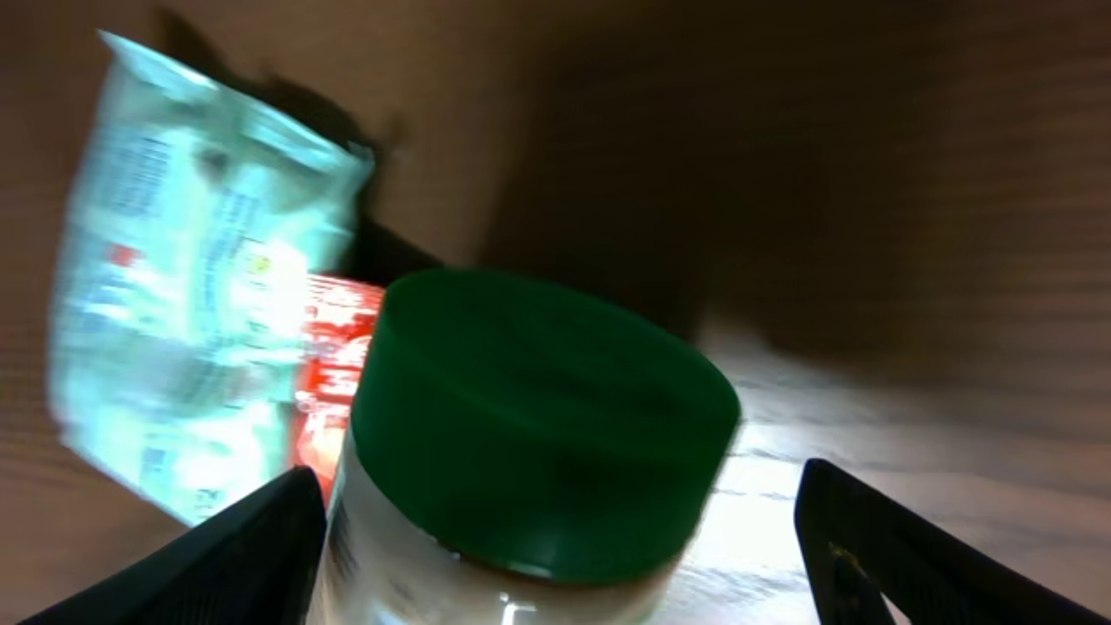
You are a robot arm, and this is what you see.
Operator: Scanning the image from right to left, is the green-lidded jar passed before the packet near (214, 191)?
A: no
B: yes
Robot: B
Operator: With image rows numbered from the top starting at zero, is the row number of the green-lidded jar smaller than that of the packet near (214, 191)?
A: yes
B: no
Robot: B
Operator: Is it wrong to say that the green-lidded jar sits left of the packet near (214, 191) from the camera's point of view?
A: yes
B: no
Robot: A
